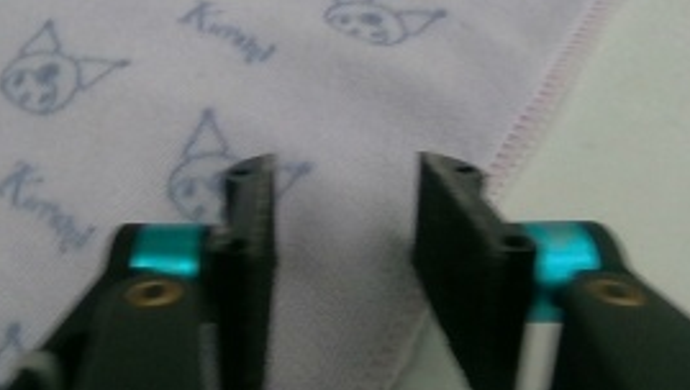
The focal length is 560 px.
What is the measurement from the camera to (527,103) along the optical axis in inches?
4.94

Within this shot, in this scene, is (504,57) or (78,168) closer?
(78,168)

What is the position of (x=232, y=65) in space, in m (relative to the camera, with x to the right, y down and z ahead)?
(-0.025, -0.029, 0.122)

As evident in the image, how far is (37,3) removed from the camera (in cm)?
13.5

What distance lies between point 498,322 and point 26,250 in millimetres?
79

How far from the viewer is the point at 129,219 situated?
0.323ft

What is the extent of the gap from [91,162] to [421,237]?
6.4 centimetres

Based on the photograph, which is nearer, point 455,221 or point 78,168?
point 455,221

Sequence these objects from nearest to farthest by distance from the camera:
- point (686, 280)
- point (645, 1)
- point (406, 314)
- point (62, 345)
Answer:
point (62, 345), point (406, 314), point (686, 280), point (645, 1)

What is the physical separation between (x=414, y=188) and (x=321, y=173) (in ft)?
0.06

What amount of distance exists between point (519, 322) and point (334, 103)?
0.196 feet

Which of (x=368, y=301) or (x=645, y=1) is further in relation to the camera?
(x=645, y=1)

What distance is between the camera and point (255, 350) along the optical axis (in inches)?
2.81

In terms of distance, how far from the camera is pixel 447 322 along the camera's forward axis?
0.08 m

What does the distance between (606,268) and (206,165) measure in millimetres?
69

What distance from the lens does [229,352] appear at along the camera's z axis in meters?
0.07

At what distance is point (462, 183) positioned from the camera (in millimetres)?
85

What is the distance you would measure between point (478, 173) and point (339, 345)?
35 mm

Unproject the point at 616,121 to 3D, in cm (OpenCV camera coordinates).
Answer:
(6.2, -1.7, 13.3)

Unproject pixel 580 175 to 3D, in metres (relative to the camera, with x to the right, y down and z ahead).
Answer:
(0.050, -0.004, 0.125)

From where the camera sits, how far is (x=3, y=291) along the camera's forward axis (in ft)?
0.30

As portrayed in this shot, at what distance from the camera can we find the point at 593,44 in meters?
0.14

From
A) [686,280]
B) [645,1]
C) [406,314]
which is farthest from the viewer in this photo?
[645,1]
